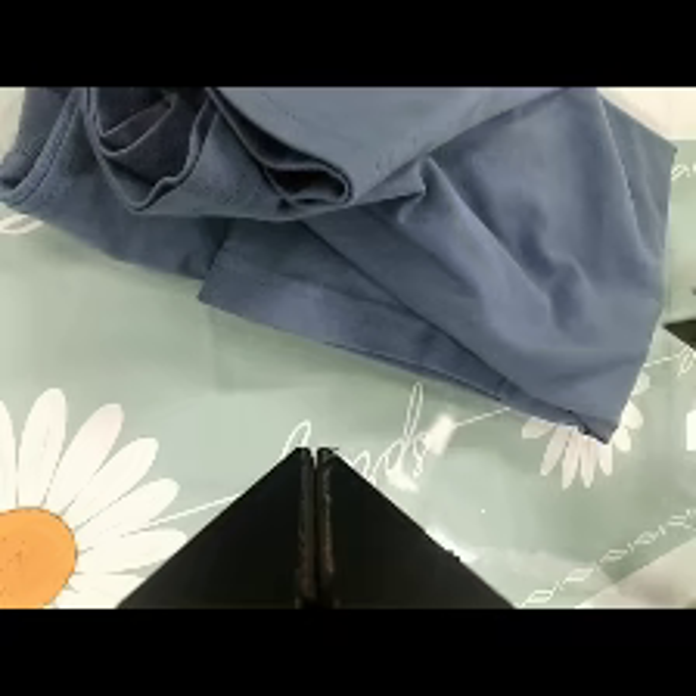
Query: I'd like to know which is nearer the camera: the surface at x=240, y=430 or the surface at x=582, y=532.
Result: The surface at x=240, y=430.
